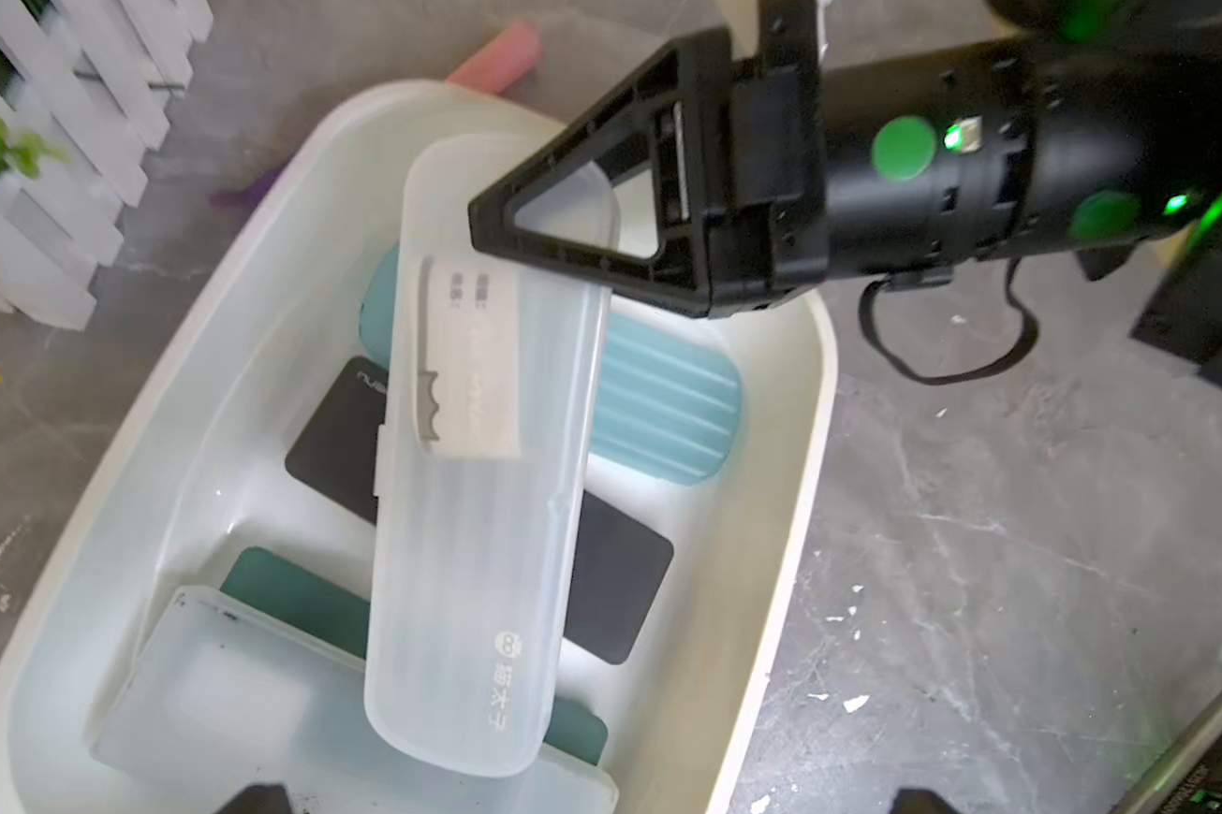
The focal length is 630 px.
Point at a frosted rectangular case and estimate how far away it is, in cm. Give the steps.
Pixel: (500, 327)
Edges: (380, 443), (584, 463)
Span in pixels = √((584 − 380)² + (463 − 443)²) = 205 px
Physical span ≈ 7.1 cm
Depth = focal length × physical span / span in pixels = 630 × 7.1 / 205 = 21.8 cm
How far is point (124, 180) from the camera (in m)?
0.34
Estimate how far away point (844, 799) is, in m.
0.35
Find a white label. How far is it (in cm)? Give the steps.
Pixel: (463, 288)
Edges: (418, 358), (518, 358)
Span in pixels = 518 − 418 = 100 px
Physical span ≈ 3.4 cm
Depth = focal length × physical span / span in pixels = 630 × 3.4 / 100 = 21.4 cm
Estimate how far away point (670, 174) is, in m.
0.18
